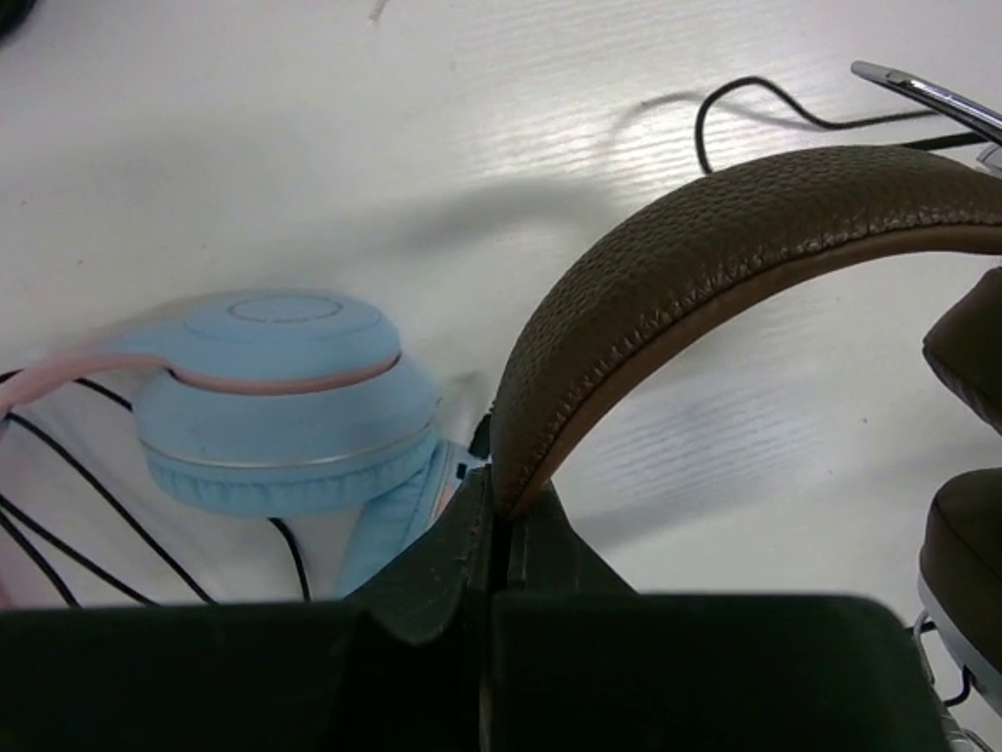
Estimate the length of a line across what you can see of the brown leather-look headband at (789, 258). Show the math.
Real size ≈ 8.4 cm
Opposite edges: (495, 401), (971, 170)
Size in pixels = √((971 − 495)² + (401 − 170)²) = 529 px
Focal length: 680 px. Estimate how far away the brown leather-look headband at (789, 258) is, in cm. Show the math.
Distance from the camera = focal length × real size ÷ size in pixels = 680 × 8.4 ÷ 529 = 10.8 cm
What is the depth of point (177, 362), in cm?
18.8
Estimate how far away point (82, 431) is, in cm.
24.3
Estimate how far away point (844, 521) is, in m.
0.324
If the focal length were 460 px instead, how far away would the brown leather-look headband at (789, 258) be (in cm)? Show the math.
Distance from the camera = focal length × real size ÷ size in pixels = 460 × 8.4 ÷ 529 = 7.3 cm
